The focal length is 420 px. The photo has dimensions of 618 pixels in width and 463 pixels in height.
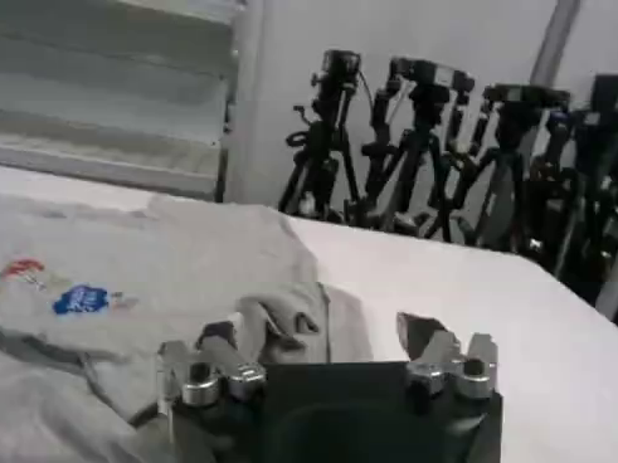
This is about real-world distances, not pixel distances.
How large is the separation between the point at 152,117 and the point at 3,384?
1159 mm

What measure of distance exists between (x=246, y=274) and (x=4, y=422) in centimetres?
22.2

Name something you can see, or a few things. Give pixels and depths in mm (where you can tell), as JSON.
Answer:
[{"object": "shirt", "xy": [121, 253], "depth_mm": 391}, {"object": "bunched sleeve", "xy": [277, 315]}]

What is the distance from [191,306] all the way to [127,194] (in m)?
0.292

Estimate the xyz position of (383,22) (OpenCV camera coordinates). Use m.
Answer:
(0.256, -0.719, 1.436)

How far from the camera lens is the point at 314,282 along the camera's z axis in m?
0.390

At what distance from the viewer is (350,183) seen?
117.2cm

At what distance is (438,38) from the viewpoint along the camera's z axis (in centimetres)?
147.8

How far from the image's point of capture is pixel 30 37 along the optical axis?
1152mm

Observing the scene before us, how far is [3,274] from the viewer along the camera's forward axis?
0.313m

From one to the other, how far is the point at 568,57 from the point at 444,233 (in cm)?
90.2

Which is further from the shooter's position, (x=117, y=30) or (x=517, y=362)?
(x=117, y=30)

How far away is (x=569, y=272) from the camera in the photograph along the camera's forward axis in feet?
3.913

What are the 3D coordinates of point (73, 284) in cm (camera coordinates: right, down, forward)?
(-18.1, 4.1, 32.1)

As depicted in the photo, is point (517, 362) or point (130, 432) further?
point (517, 362)

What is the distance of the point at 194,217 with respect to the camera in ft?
1.693

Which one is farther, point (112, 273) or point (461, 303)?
point (461, 303)

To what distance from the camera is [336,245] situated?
518mm
